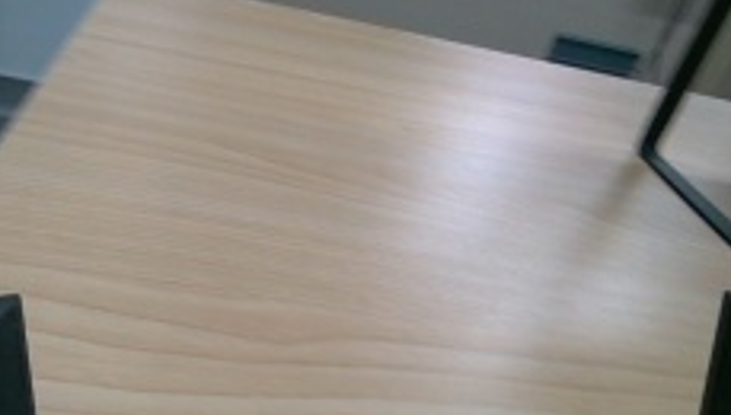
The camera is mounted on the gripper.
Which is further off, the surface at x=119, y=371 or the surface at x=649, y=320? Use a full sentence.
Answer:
Ranking the surface at x=119, y=371 and the surface at x=649, y=320 by depth, the farther comes out as the surface at x=649, y=320.
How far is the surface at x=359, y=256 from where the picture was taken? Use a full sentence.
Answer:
From the viewpoint of this photo, the surface at x=359, y=256 is 0.311 m away.
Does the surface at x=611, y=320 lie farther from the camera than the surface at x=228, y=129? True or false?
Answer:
false
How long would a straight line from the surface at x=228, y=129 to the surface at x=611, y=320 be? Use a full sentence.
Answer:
The surface at x=611, y=320 lies at a distance from the surface at x=228, y=129 of about 0.221 m.
